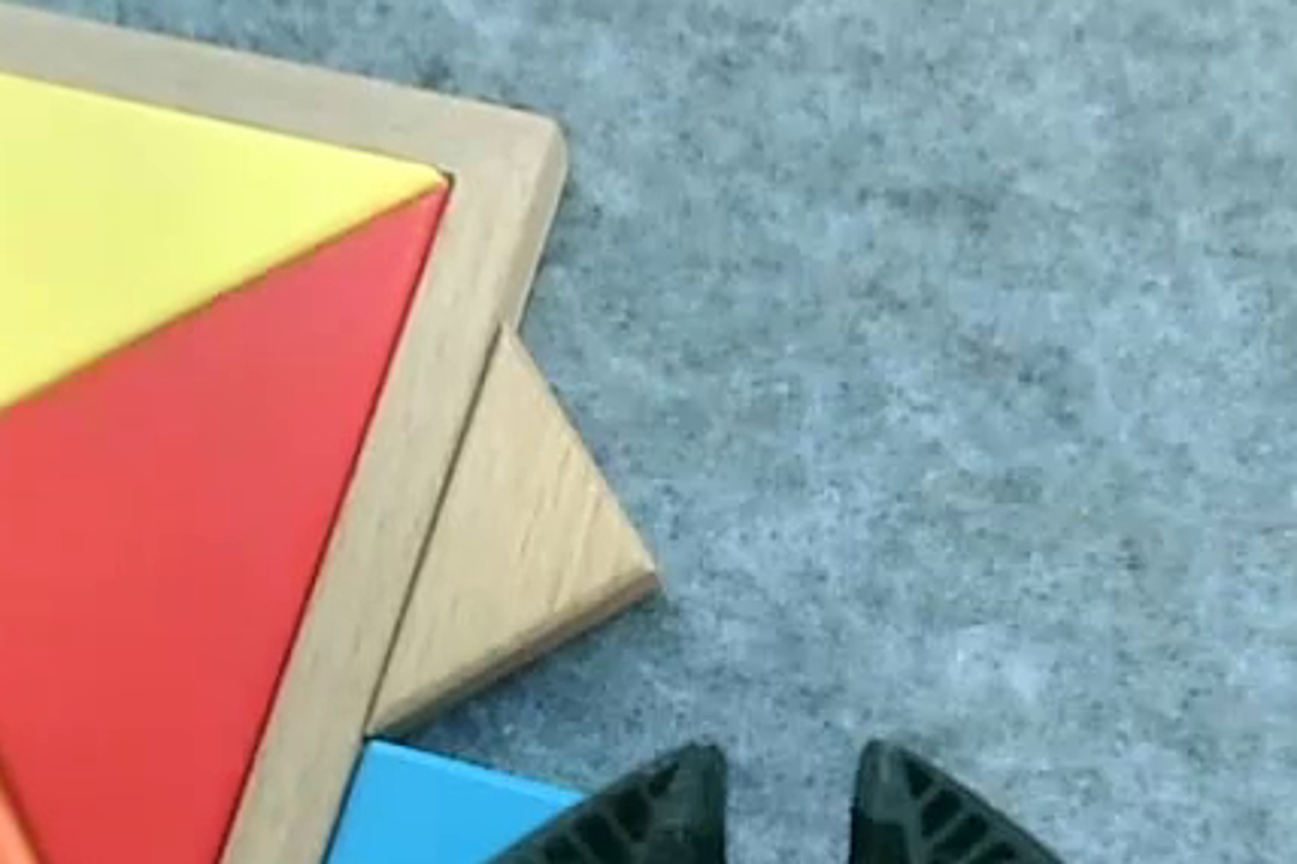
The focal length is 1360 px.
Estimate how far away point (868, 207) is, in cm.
16.5
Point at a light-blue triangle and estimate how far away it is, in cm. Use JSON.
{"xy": [428, 817], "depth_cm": 13.7}
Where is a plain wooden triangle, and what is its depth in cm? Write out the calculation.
Position in the image: (537, 556)
Edges: (433, 527), (636, 597)
Size in pixels = √((636 - 433)² + (597 - 527)²) = 215 px
Physical size ≈ 2.3 cm
Distance from the camera = focal length · physical size / size in pixels = 1360 · 2.3 / 215 = 14.5 cm
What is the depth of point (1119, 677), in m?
0.15
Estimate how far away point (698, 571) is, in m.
0.15
